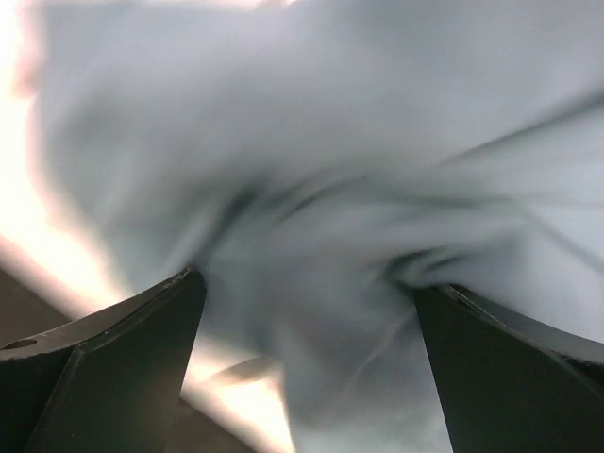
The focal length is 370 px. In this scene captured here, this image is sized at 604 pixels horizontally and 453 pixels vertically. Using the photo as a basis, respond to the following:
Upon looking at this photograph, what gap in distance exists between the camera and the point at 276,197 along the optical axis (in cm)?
14.9

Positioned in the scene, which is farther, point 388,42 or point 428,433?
point 428,433

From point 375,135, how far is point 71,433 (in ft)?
0.41

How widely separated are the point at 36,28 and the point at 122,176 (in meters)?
0.06

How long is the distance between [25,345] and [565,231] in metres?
0.17

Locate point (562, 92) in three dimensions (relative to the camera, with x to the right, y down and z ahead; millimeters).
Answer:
(87, -48, 127)

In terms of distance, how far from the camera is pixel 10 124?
15.2cm

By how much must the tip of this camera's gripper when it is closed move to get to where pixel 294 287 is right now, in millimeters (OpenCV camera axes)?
(-5, 5, 9)

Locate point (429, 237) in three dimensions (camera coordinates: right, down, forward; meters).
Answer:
(0.048, 0.002, 0.147)

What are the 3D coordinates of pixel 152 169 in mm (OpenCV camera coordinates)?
(-64, -26, 151)

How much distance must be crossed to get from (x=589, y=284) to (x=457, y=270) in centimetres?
5.2

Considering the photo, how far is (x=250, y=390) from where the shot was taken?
0.17 metres

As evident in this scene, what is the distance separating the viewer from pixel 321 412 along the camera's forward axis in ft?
0.57

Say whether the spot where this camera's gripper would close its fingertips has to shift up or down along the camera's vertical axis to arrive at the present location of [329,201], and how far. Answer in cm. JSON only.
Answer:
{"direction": "up", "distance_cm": 3.0}

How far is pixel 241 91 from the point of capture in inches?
5.49

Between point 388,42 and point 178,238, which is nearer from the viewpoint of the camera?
point 388,42

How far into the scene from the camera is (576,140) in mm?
131

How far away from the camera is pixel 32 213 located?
0.529 feet

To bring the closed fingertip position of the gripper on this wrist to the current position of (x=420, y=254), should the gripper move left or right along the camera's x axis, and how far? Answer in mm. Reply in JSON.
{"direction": "right", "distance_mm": 46}

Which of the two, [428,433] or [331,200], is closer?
[331,200]

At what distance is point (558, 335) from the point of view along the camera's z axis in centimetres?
8.1

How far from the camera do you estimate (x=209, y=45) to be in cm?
13.5

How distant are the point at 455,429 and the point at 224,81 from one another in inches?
5.52

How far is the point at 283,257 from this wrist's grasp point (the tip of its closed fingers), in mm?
14

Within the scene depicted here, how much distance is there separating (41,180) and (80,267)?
4.1 centimetres
